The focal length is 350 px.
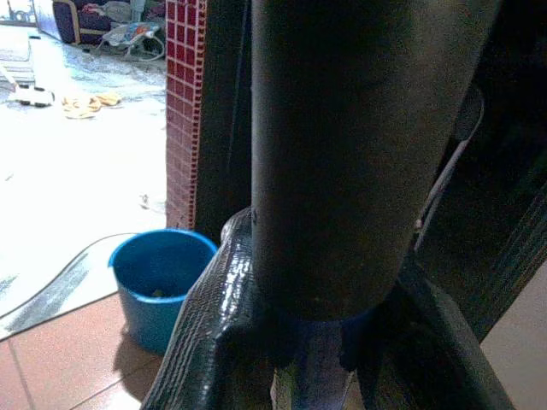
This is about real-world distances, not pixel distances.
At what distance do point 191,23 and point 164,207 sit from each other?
30.11 inches

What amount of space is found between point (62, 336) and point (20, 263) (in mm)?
335

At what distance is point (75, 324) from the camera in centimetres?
94.6

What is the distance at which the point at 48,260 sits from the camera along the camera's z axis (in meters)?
1.11

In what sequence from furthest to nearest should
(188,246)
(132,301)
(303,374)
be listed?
1. (188,246)
2. (132,301)
3. (303,374)

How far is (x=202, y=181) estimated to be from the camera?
1.11m

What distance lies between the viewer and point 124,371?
86.9 cm

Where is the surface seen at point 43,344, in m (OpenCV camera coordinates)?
(-0.599, 0.373, 0.889)

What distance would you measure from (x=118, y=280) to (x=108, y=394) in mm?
273

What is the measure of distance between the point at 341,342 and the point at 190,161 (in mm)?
1052

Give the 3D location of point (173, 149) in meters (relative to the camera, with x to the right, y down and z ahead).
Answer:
(-0.330, -0.164, 1.123)

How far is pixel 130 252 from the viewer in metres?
0.91

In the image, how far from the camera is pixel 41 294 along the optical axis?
1005 mm

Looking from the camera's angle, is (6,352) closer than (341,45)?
No

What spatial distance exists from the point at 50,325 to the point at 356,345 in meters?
1.11

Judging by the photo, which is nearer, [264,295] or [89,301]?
[264,295]

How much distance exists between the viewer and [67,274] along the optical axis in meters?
1.08

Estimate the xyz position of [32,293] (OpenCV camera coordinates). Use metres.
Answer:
(-0.708, 0.272, 1.002)

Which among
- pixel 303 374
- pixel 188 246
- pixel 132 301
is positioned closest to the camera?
pixel 303 374

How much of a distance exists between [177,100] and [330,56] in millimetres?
1060

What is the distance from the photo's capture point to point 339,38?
4.6cm

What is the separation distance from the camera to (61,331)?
922 mm

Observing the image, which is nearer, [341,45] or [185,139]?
[341,45]
